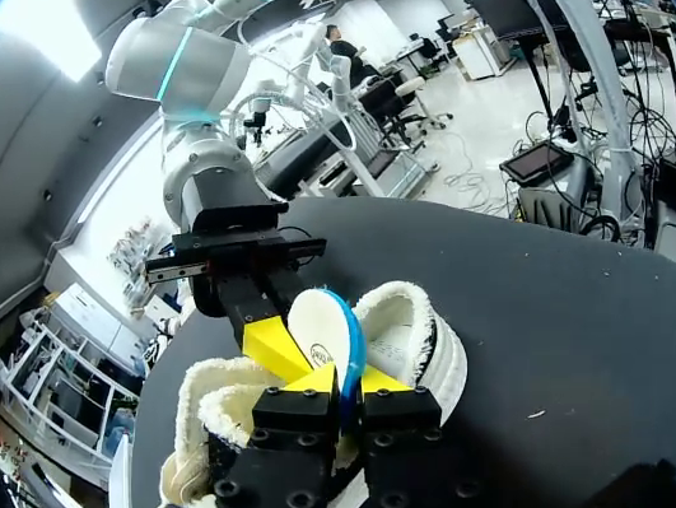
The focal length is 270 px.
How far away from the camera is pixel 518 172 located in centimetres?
75.4

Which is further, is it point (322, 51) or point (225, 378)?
point (322, 51)

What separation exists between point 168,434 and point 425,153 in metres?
2.432

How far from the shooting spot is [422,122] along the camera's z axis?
105.39 inches

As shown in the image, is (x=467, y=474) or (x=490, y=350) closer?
(x=467, y=474)

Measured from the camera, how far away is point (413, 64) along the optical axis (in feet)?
14.551

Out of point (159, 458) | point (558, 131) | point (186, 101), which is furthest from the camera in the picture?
point (558, 131)

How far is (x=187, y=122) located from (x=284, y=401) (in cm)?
29.9

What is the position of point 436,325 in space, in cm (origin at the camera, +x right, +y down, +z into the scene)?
(4.8, 3.5, 12.3)

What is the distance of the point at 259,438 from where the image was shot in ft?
0.204

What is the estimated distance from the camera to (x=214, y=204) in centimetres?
17.1

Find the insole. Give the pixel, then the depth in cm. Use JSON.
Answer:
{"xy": [325, 330], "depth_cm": 11.3}

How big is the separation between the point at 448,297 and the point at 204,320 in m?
0.473

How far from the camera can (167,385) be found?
1.330 feet

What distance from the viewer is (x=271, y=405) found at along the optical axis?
72 mm

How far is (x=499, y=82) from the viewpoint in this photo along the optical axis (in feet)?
7.812

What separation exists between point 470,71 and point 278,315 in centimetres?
411.9

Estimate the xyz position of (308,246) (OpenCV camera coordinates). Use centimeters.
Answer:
(-2.3, -0.6, 21.1)
